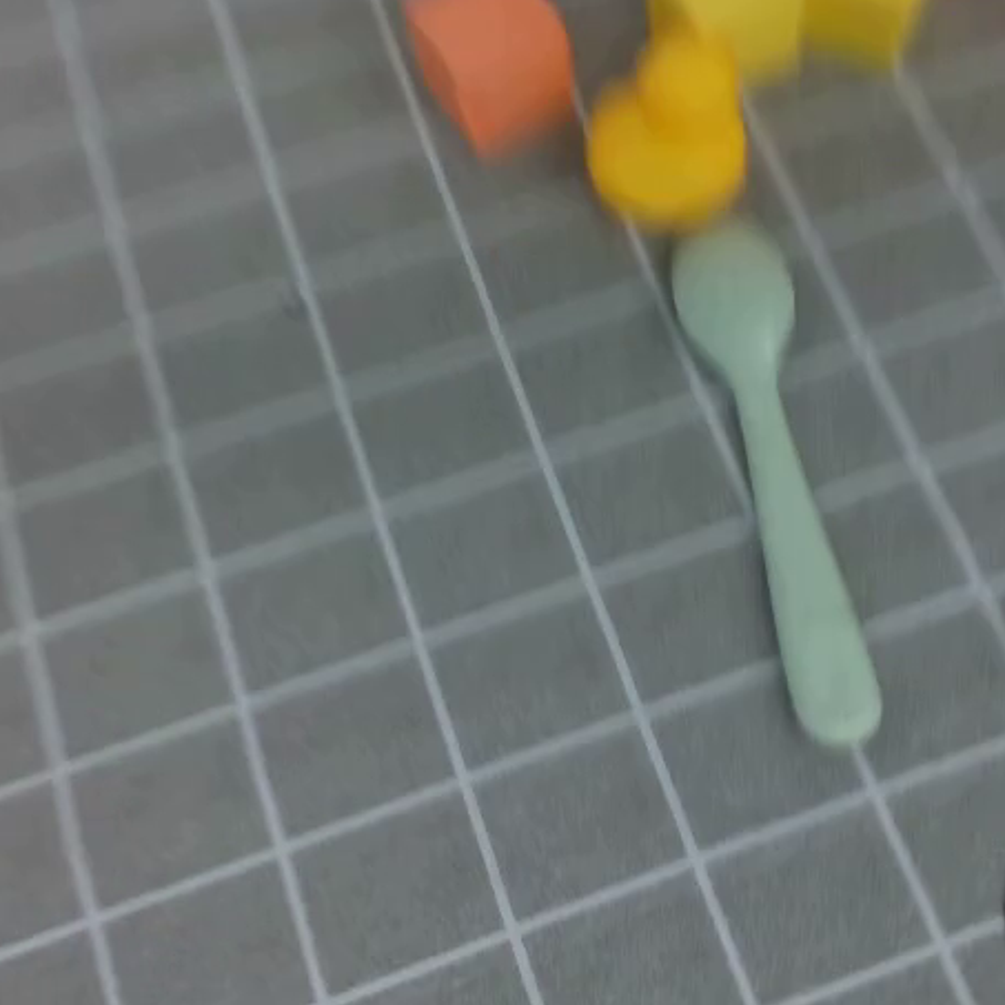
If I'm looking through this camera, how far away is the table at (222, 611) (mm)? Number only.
383
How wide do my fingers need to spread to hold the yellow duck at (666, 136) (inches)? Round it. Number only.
2
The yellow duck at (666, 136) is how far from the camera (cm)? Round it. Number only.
40
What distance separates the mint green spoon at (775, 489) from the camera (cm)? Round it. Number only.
38
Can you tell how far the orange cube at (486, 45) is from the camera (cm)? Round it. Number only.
40
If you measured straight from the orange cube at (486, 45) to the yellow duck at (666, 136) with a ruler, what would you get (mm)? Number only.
61
